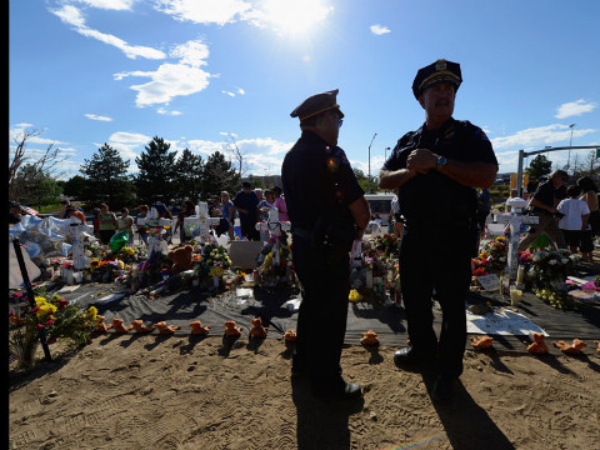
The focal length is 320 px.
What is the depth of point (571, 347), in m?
3.377
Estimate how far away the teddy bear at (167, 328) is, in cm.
403.9
